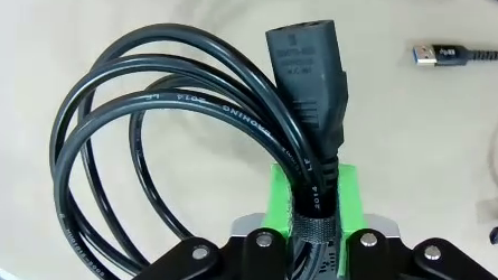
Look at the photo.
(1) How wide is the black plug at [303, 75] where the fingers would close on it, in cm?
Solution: 1.9 centimeters or so.
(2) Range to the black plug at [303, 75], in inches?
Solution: Around 4.9 inches.
